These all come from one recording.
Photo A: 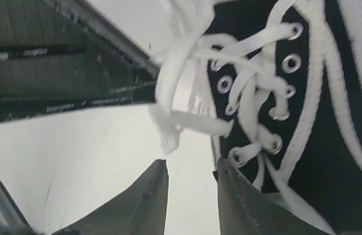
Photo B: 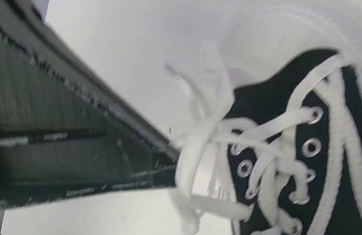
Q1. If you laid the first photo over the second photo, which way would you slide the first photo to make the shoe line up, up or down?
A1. down

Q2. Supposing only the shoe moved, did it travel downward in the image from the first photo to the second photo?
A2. yes

